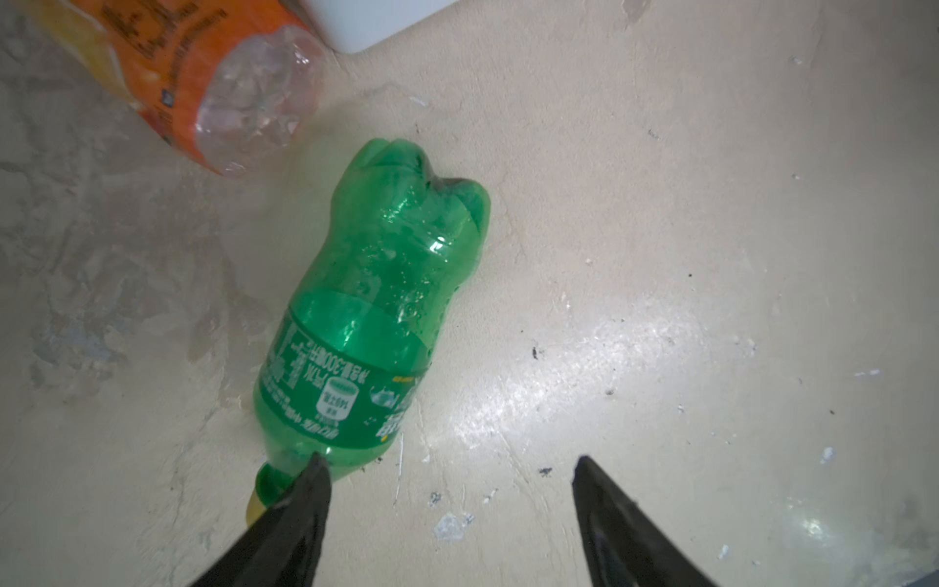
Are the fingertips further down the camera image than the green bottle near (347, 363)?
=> Yes.
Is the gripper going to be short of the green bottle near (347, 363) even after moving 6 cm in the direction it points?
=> no
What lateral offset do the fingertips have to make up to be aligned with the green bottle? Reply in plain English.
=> 3.4 cm to the left to line up with the green bottle.
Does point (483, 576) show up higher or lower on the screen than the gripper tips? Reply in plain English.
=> Point (483, 576) is lower in the picture.
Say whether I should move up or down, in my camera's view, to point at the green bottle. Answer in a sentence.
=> It has to go up to point at the green bottle.
